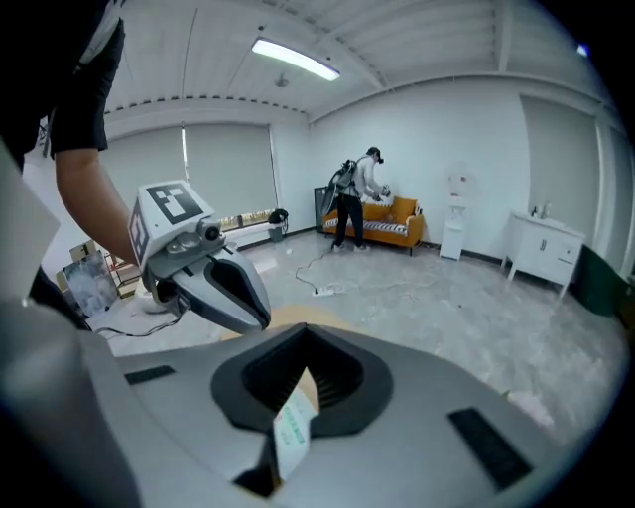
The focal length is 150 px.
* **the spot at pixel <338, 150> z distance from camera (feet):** 9.2
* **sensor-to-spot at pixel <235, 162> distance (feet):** 8.1
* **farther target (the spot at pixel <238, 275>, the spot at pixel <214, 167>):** spot at pixel <214, 167>
